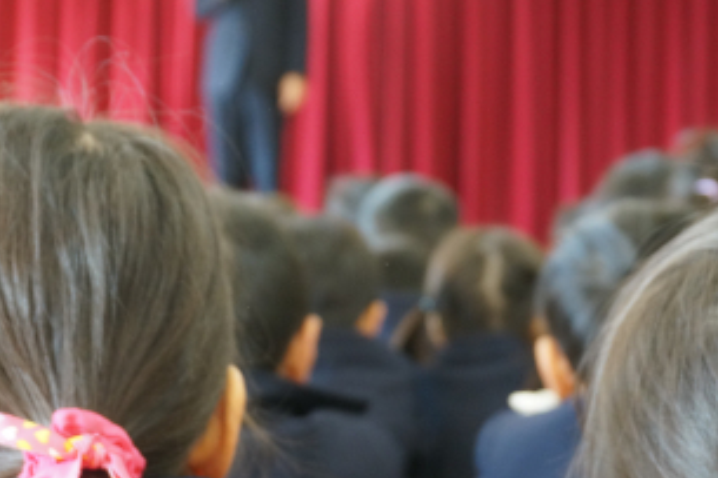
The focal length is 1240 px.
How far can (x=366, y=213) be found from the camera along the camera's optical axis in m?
2.82

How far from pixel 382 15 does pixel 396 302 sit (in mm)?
3364

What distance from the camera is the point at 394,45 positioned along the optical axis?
17.6ft

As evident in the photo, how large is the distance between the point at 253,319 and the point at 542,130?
4158mm

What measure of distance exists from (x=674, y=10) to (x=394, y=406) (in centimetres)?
404

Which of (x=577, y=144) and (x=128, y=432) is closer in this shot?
(x=128, y=432)

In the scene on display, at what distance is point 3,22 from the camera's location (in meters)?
5.51

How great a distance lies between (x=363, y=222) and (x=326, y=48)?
2.72 m

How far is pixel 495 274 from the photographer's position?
1904 millimetres

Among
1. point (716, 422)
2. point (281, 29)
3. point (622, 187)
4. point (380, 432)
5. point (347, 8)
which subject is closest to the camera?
point (716, 422)

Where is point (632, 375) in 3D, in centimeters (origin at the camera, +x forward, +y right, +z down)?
(77, 17, 8)

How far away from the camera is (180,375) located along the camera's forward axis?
79 cm

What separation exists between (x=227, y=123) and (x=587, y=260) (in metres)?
3.17

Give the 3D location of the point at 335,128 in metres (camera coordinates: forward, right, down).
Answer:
(5.46, -0.10, -0.49)

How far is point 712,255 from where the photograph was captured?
2.53 feet

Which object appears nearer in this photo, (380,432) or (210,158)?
(380,432)

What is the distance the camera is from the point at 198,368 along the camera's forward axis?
0.81 meters

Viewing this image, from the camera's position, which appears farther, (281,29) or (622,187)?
(281,29)

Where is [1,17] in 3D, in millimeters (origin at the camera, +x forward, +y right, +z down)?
(5500, -1593, -985)

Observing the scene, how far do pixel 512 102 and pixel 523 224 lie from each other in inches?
21.1

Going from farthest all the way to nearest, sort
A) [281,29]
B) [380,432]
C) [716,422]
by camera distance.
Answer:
[281,29], [380,432], [716,422]

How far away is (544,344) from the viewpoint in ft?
4.76

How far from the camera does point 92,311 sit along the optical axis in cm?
75
